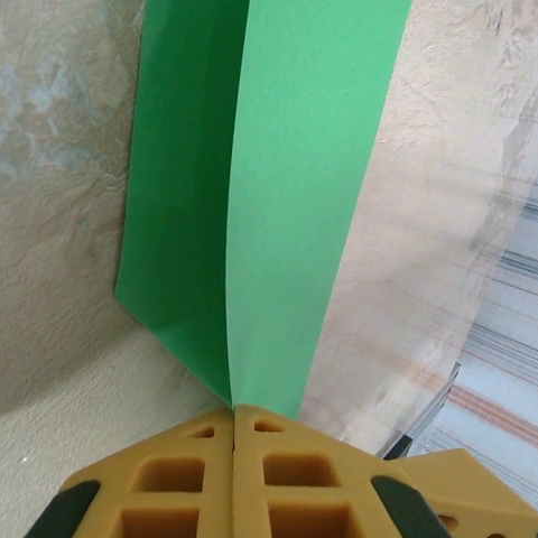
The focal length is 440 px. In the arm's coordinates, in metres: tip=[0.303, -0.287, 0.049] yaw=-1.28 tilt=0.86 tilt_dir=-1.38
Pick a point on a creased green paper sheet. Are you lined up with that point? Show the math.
Creased green paper sheet: at (246, 290)
Where the gripper would land, going straight down: (137, 358)
Error right in the picture ≈ 0.013 m
Error up in the picture ≈ 0.024 m
Picture right, in the arm's axes = (cos(yaw), sin(yaw)) = (cos(-1.28), sin(-1.28)) = (0.287, -0.958)
Picture up, in the arm's axes = (-sin(yaw), cos(yaw)) = (0.958, 0.287)
Move = error right · picture right + error up · picture up = 0.013 · (0.287, -0.958) + 0.024 · (0.958, 0.287) = (0.027, -0.006) m
Goal = tip + move = (0.303, -0.287) + (0.027, -0.006) = (0.330, -0.293) m
Length of the move = √(0.027² + (-0.006)²) = 0.028 m
Lined up (within 0.02 m)? 0.028 ≥ 0.02, so no
